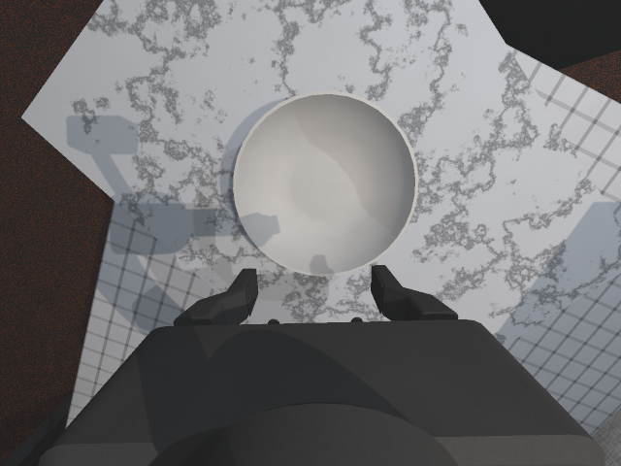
What's the distance to the bowl at (x=325, y=183) from the camera position? Tell me briefly. In camera coordinates, the bowl at (x=325, y=183) has a depth of 30.8 centimetres.
What's the distance to the spot at pixel (x=136, y=273) from the camera position? Tell me briefly. In camera coordinates, the spot at pixel (x=136, y=273) has a depth of 35.0 centimetres.
What's the distance to the spot at pixel (x=352, y=277) from the camera position? Tell me briefly. In camera coordinates, the spot at pixel (x=352, y=277) has a depth of 34.5 centimetres.
What's the distance to the spot at pixel (x=126, y=148) from the camera position? Tell me briefly. In camera coordinates, the spot at pixel (x=126, y=148) has a depth of 30.5 centimetres.
What's the distance to the spot at pixel (x=267, y=42) from the camera position? Tell me briefly. In camera coordinates, the spot at pixel (x=267, y=42) has a depth of 27.3 centimetres.
What's the distance to the spot at pixel (x=252, y=316) from the camera position? Tell me briefly. In camera coordinates, the spot at pixel (x=252, y=316) has a depth of 36.4 centimetres.
What depth does the camera see the spot at pixel (x=61, y=3) at? Tell me briefly. The estimated depth of the spot at pixel (x=61, y=3) from the camera is 98.2 centimetres.
How far off is the spot at pixel (x=555, y=245) from whoever took this picture? Tell me briefly. The spot at pixel (x=555, y=245) sits 32.7 centimetres from the camera.
